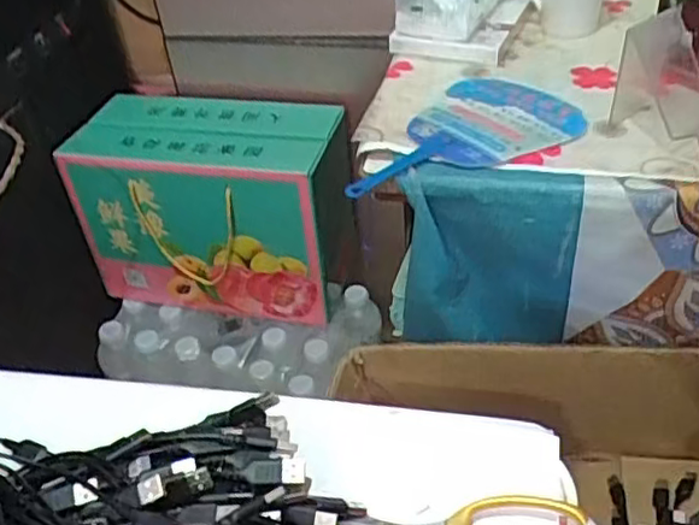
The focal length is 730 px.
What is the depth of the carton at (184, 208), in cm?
95.3
